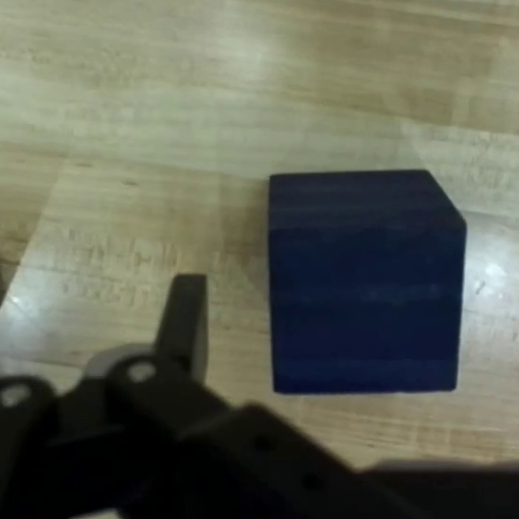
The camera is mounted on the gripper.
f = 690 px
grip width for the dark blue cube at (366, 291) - 0.050 meters.
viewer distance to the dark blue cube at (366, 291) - 0.180 meters.
